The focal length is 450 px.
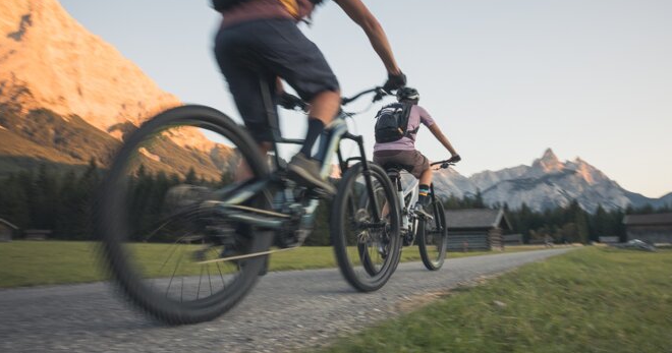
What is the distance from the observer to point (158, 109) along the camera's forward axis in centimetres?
272

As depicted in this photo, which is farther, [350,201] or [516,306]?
[350,201]

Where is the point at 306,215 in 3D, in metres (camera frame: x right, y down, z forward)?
(-0.19, 0.27, 3.21)

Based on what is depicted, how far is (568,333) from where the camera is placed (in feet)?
6.63

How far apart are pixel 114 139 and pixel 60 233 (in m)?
71.6

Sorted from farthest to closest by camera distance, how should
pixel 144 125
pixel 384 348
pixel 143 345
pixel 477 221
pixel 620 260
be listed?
pixel 477 221
pixel 620 260
pixel 144 125
pixel 143 345
pixel 384 348

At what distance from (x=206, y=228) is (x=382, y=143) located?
12.6ft

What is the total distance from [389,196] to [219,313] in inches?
92.4

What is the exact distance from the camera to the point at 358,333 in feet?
6.79

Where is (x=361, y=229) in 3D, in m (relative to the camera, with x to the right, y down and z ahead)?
(0.26, 0.50, 4.27)

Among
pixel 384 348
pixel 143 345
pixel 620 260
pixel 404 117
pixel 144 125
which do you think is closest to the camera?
pixel 384 348

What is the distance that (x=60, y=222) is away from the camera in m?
64.8

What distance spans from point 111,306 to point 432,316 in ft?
7.30

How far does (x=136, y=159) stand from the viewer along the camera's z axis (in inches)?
97.1

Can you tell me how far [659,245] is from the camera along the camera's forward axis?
59.3 m

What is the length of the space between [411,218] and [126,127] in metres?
4.30

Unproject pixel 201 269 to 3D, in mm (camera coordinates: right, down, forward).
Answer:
(-747, 518, 2652)

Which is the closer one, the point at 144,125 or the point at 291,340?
the point at 291,340

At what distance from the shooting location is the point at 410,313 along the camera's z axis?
2.48m

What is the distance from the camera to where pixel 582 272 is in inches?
229

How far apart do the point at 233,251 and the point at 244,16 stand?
1.43 meters

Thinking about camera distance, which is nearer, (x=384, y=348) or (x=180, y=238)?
(x=384, y=348)

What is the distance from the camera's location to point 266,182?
2928mm
